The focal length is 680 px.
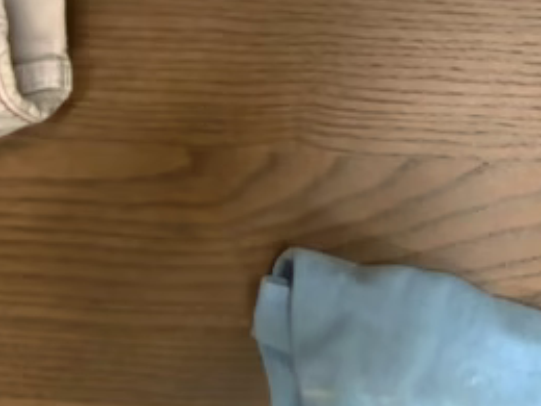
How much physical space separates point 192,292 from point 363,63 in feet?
0.42

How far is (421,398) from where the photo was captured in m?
0.28

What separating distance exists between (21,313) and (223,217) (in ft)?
0.35

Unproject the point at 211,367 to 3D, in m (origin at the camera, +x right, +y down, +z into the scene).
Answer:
(-0.026, 0.076, 0.319)

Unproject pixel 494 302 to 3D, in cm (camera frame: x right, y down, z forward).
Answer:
(9.8, 4.4, 28.6)

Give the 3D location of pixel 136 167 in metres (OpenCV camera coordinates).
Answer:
(-0.059, -0.016, 0.315)

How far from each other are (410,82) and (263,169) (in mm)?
76

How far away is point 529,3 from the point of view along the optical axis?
0.28 metres

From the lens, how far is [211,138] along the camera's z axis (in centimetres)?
30.8

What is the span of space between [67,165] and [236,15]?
4.00 inches

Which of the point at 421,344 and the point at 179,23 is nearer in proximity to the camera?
the point at 421,344

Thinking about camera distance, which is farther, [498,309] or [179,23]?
[179,23]

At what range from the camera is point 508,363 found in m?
0.28

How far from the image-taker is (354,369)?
284 mm

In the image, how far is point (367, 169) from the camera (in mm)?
300

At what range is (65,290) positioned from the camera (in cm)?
32.5

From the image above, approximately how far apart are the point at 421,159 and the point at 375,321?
0.07 meters

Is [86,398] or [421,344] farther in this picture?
[86,398]

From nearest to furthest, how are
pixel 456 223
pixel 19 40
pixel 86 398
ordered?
pixel 19 40 < pixel 456 223 < pixel 86 398

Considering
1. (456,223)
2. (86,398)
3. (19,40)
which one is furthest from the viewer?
(86,398)

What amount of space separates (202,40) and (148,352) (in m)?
0.14

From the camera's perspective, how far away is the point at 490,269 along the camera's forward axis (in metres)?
0.30

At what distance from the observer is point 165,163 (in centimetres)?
31.3
